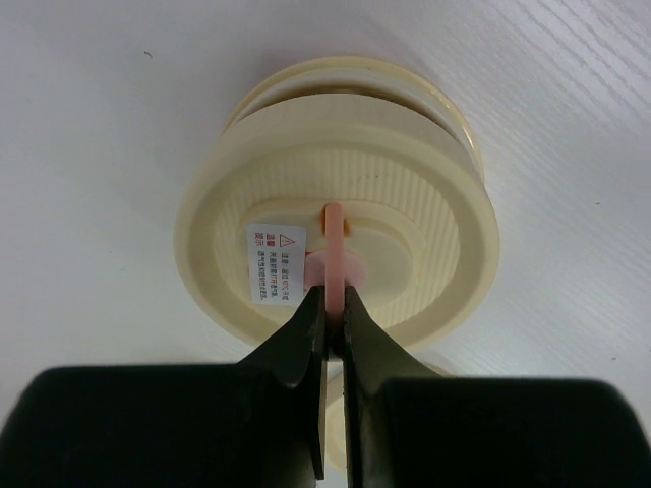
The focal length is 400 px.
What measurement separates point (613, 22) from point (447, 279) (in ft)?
0.424

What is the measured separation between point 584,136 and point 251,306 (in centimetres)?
17.3

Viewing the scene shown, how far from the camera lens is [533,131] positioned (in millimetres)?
187

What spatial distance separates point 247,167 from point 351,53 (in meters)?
0.089

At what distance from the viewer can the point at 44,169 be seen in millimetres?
217

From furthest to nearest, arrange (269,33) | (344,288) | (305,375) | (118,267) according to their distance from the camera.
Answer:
(118,267), (269,33), (344,288), (305,375)

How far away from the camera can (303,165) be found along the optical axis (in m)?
0.125

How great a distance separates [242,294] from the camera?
16.1 centimetres

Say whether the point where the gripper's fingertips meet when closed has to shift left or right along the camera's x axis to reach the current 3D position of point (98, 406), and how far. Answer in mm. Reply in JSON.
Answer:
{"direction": "left", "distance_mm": 20}

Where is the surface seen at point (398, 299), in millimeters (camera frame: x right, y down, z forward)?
(27, 22, 160)

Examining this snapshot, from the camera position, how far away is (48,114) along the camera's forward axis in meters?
0.202

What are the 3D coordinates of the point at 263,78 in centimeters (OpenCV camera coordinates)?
(-3.1, -7.8, 18.5)

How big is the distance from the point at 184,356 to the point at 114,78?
0.594ft

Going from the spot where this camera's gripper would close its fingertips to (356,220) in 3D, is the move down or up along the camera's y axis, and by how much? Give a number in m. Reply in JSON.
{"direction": "up", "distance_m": 0.027}

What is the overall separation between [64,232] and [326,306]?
0.197 m

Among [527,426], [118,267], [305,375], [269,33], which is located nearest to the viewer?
[527,426]

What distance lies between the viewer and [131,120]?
0.200 meters

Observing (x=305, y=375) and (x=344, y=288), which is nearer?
(x=305, y=375)

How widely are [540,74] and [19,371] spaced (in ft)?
1.296

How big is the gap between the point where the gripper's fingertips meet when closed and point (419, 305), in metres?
0.038

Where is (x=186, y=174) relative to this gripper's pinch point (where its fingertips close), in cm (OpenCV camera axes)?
(-7.8, -5.7, 6.2)

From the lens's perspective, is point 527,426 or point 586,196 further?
point 586,196

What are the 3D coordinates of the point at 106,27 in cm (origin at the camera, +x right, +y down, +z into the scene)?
(-10.3, -10.0, 18.0)

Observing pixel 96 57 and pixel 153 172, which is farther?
pixel 153 172

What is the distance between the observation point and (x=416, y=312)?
16.5 centimetres

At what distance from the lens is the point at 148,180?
215 mm

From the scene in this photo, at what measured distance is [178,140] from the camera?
8.00 inches
